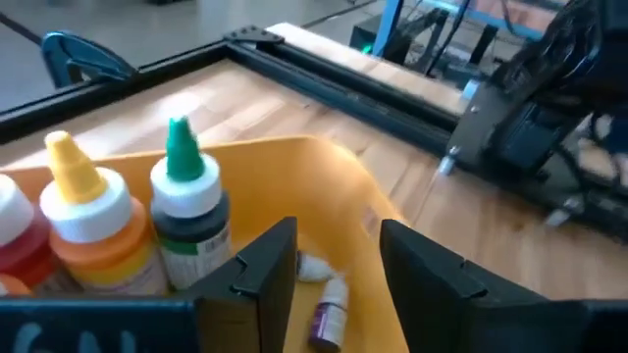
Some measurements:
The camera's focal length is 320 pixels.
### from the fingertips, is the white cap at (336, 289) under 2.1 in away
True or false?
false

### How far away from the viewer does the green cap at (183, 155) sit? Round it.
5 in

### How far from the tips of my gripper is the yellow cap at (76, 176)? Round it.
4 in

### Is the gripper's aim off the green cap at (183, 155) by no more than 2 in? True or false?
false

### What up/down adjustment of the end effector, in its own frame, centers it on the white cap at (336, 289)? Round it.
down 3 in

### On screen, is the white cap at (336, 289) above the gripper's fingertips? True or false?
false

